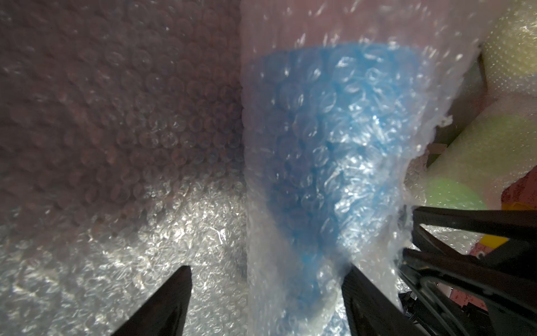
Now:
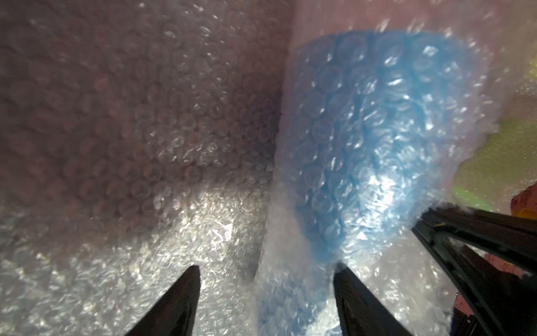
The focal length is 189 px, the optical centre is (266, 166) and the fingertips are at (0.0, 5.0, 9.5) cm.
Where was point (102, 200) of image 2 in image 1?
[93, 187]
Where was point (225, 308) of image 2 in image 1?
[228, 304]
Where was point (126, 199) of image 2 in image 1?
[116, 185]
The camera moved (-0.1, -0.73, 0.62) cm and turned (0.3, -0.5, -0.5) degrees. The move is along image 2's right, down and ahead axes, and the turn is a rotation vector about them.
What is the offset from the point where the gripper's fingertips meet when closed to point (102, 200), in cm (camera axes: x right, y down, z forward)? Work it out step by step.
In image 1: (93, 187)
Lens distortion: small, but non-square pixels can throw off triangulation
Depth ≈ 9.8 cm
Right of the camera ≈ -8.6 cm
Down from the camera ≈ 1.6 cm
Offset = (right, down, depth) - fingertips = (-8.6, 1.6, 9.8) - (0.0, 5.0, 9.5) = (-8.6, -3.4, 0.3) cm
Would the fingertips close on that exact spot? no
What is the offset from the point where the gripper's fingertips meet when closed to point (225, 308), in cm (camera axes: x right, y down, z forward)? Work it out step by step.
In image 1: (228, 304)
Lens distortion: small
With the camera's turn undone = (228, 304) rotated by (-0.3, 0.5, 0.5) degrees = (228, 305)
Disparity in x = 228 - 225 = 3 px, too small to triangulate
Depth ≈ 15.4 cm
Right of the camera ≈ -3.3 cm
Down from the camera ≈ 10.8 cm
Offset = (right, down, depth) - fingertips = (-3.3, 10.8, 15.4) - (0.0, 5.0, 9.5) = (-3.3, 5.8, 5.9) cm
Would the fingertips close on that exact spot? no
